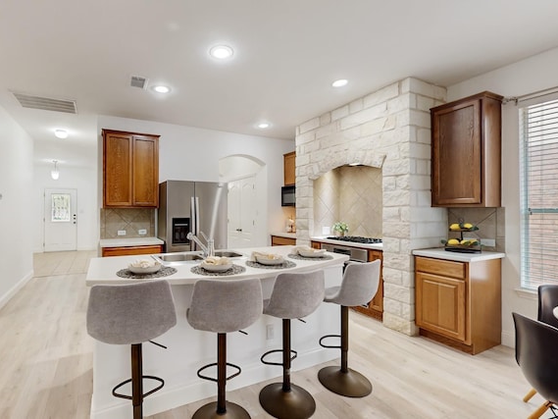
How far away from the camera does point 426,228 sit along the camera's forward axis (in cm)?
353

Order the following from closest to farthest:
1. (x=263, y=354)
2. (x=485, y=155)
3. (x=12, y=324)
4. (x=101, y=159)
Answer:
(x=263, y=354) < (x=485, y=155) < (x=12, y=324) < (x=101, y=159)

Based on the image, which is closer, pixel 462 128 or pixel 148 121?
pixel 462 128

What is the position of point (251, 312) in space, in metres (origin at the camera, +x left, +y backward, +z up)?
(0.16, -1.90, -0.60)

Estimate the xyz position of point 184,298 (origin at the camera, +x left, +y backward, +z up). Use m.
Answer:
(0.65, -2.26, -0.62)

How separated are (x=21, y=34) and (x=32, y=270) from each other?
5440mm

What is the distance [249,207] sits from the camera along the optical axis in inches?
267

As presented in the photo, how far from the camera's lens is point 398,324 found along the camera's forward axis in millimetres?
3543

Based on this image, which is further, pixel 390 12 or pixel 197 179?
pixel 197 179

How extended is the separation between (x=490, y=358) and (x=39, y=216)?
11.7 m

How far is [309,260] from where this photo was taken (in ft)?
8.66

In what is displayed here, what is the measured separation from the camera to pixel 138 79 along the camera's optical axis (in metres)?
3.45

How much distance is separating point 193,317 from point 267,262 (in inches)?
27.5

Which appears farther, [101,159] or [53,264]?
[53,264]

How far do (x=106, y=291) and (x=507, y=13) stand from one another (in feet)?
10.4

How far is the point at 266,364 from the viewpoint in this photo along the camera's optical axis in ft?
8.22

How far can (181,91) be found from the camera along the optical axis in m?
3.81

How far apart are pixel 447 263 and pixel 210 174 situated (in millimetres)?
3843

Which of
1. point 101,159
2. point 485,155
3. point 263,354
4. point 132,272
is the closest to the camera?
point 132,272

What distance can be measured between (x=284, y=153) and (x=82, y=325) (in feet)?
13.8

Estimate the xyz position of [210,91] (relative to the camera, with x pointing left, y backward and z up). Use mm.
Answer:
(803, -3825, 1377)

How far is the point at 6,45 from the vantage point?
2.74 metres

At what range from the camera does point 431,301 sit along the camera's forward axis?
3.26 metres
